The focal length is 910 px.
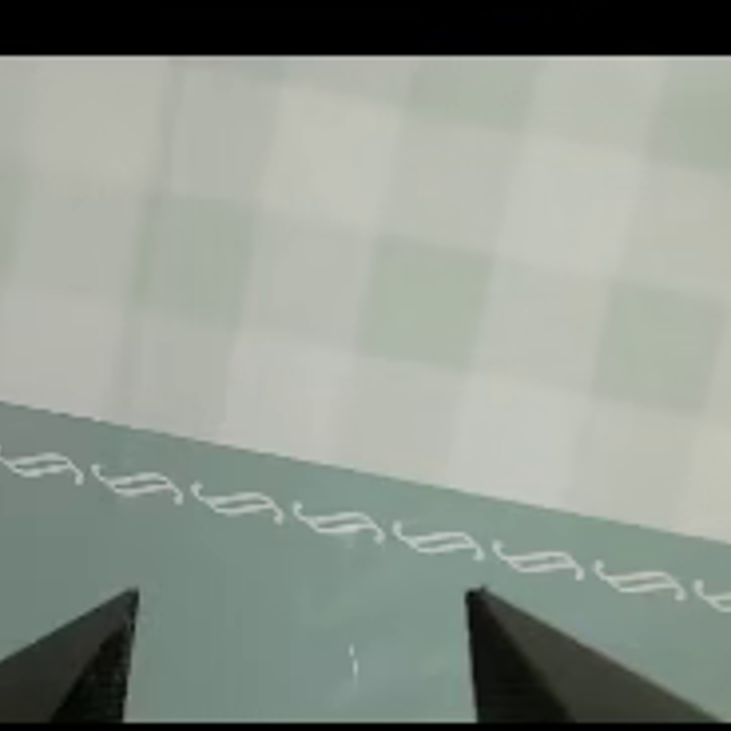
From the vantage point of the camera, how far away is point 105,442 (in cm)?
31.2

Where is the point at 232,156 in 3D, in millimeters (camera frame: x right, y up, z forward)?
(-45, 70, 309)

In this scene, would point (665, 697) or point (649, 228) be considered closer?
point (665, 697)

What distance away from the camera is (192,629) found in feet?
1.029

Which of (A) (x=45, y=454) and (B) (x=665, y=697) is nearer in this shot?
(B) (x=665, y=697)

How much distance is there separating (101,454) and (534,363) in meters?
0.153

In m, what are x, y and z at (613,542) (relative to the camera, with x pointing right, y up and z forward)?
(0.086, -0.062, 0.320)

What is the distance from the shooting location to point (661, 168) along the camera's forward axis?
31.6 centimetres

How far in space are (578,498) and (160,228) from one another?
17.1cm

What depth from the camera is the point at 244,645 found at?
12.38 inches

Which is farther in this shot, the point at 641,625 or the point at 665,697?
the point at 641,625

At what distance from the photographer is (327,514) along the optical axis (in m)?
0.316

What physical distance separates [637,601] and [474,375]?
98 mm

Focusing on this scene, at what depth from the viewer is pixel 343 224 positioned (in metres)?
0.312

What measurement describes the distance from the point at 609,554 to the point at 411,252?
125 mm

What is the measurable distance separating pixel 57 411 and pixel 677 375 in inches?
8.40

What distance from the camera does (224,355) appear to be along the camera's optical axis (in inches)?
12.31

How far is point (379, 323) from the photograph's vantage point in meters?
0.315

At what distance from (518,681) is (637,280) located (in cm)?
18.8

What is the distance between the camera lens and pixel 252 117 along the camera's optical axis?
309mm

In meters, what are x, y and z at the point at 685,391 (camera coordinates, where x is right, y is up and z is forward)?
(0.108, -0.009, 0.320)
